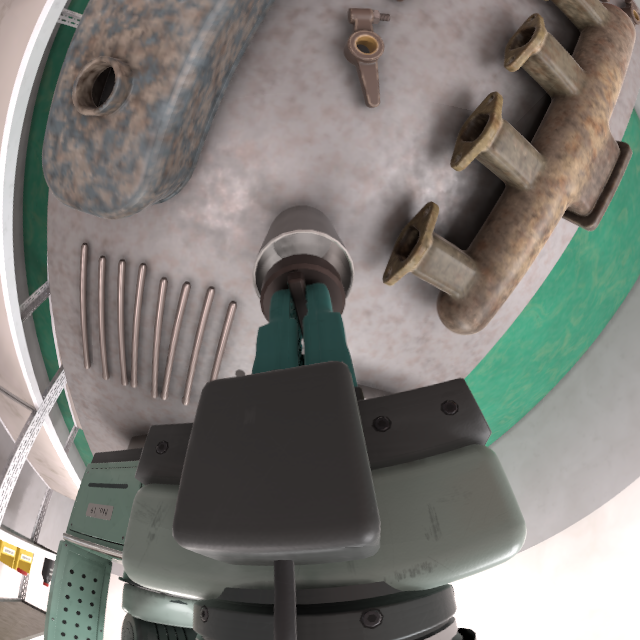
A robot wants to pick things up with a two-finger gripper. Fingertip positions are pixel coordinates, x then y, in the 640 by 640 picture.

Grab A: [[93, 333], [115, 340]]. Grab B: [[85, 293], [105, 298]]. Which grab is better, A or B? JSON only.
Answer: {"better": "A", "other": "off_balance"}

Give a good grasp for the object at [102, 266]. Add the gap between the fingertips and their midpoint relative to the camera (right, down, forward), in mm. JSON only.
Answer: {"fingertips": [[94, 322], [113, 330]], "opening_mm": 29, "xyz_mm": [-270, 8, 293]}

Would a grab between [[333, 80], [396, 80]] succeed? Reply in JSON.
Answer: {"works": true}

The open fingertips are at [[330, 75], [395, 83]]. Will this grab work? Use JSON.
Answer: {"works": true}

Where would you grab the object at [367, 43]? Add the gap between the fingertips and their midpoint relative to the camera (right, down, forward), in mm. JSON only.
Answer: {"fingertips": [[333, 69], [387, 74]], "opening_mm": 44, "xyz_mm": [33, -197, 169]}

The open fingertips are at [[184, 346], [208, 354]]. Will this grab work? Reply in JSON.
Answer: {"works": true}

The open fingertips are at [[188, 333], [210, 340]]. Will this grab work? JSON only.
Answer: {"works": true}

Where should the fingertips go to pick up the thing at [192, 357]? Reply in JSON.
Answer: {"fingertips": [[184, 350], [207, 358]]}

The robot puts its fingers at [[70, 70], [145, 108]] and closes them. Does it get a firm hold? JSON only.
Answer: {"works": true}

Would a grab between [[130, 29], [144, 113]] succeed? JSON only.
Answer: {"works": false, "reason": "slips"}

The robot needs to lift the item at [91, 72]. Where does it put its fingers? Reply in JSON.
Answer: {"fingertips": [[92, 130], [121, 44]]}

